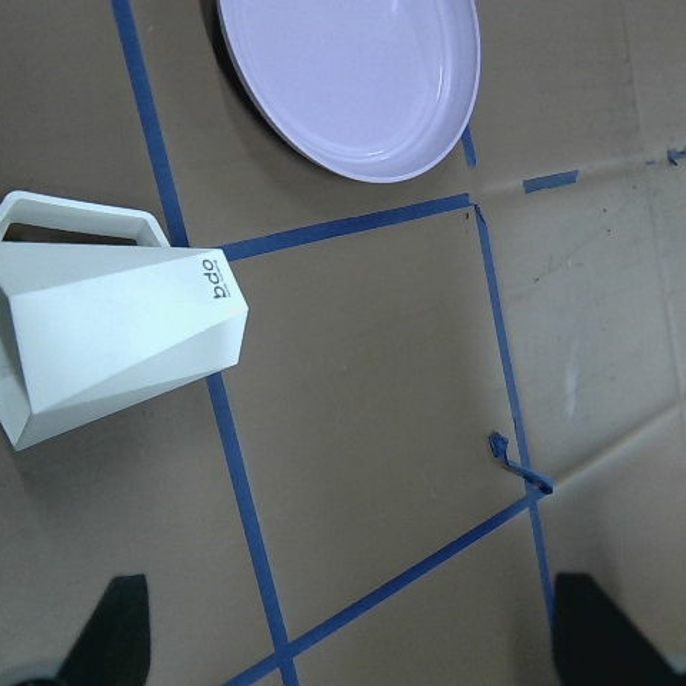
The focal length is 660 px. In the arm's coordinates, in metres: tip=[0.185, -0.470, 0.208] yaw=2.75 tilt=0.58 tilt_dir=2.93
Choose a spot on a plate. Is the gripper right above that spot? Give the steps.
Plate: at (363, 82)
Where the gripper would land: (102, 458)
Gap right in the picture ≈ 0.169 m
Gap up in the picture ≈ 0.225 m
Picture right, in the arm's axes = (cos(yaw), sin(yaw)) = (cos(2.75), sin(2.75)) = (-0.924, 0.382)
Picture up, in the arm's axes = (-sin(yaw), cos(yaw)) = (-0.382, -0.924)
Move = gap right × picture right + gap up × picture up = 0.169 × (-0.924, 0.382) + 0.225 × (-0.382, -0.924) = (-0.242, -0.143) m
Goal = tip + move = (0.185, -0.470) + (-0.242, -0.143) = (-0.057, -0.613) m
Distance to move = √((-0.242)² + (-0.143)²) = 0.281 m
Lined up (within 0.02 m)? 0.281 ≥ 0.02, so no
